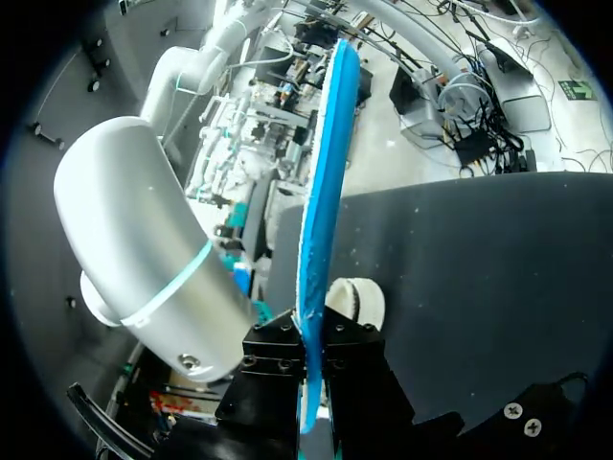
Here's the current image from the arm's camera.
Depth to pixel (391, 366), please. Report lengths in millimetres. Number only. 211
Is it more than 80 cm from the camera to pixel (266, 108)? Yes
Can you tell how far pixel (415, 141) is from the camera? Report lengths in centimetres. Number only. 88.0
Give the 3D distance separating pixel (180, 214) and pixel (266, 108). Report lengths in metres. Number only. 2.139
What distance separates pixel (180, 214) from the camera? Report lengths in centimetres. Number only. 10.2
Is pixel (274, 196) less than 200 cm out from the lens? Yes
